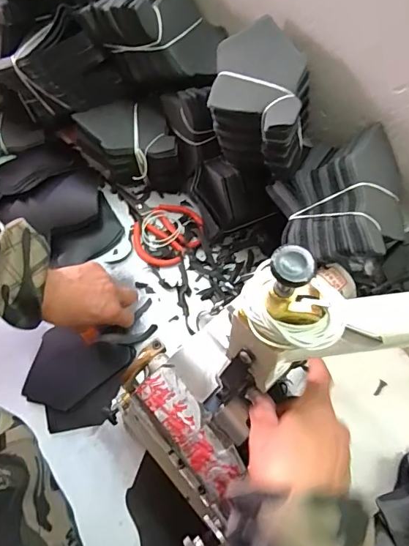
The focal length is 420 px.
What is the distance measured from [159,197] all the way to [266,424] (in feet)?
1.464

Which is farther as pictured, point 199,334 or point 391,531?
point 199,334

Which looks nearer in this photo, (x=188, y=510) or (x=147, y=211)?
(x=188, y=510)

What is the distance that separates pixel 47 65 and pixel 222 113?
264 millimetres

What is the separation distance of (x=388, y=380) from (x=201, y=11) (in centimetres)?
52.7

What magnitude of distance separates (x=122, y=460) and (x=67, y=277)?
0.731ft

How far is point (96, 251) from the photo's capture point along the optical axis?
63.7 cm

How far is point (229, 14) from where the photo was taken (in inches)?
22.33

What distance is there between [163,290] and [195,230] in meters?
0.105

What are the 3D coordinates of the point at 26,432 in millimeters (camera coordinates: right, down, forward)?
(-179, 160, 456)

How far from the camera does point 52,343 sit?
1.854ft

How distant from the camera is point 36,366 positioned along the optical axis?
0.553m

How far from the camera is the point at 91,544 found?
0.488m

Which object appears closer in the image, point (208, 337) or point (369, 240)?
point (369, 240)

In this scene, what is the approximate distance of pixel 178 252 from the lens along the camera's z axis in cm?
63.3

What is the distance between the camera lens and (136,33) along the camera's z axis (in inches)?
20.32

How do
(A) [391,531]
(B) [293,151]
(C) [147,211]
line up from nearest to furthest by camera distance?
(A) [391,531] → (B) [293,151] → (C) [147,211]

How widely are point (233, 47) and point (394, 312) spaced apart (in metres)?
0.356

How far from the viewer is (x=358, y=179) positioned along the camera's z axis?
432 millimetres

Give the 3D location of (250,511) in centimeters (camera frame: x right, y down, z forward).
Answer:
(2.9, 14.5, 27.2)

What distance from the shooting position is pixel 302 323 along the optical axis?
251 millimetres

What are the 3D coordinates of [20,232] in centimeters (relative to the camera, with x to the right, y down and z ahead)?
(-18.4, -4.2, 43.3)

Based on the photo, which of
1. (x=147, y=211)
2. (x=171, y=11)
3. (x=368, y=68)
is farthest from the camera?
(x=368, y=68)
